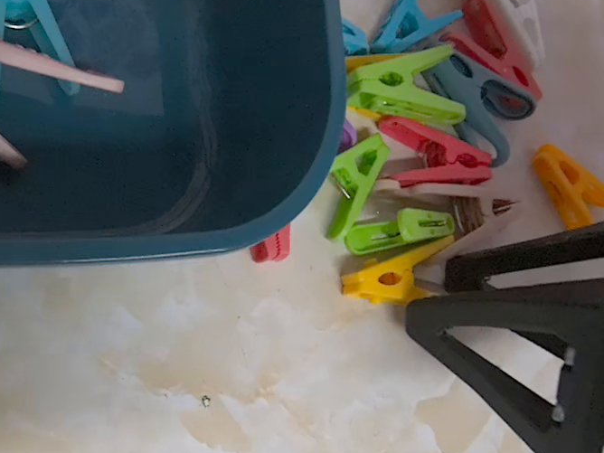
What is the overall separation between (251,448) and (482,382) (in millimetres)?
87

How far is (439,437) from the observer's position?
0.267 m

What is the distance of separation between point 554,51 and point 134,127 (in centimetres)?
23.2

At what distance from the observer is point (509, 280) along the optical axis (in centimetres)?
27.4

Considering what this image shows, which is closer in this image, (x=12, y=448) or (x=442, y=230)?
(x=12, y=448)

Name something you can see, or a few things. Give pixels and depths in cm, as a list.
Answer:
- storage box (0,248): 12.5 cm

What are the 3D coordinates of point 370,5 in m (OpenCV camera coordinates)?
(0.025, -0.087, 0.294)

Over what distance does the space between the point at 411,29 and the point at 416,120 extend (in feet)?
0.140

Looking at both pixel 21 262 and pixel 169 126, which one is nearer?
pixel 21 262

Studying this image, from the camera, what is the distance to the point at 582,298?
0.682 ft

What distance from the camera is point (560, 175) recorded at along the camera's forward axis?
1.074 feet

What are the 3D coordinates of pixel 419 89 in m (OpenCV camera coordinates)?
(0.042, -0.048, 0.269)

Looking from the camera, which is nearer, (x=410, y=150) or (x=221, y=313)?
(x=221, y=313)

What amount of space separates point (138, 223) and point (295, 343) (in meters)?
0.075

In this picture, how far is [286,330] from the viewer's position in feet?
0.778

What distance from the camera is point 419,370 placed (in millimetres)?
269

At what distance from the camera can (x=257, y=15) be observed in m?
0.216

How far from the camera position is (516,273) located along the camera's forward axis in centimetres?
27.3
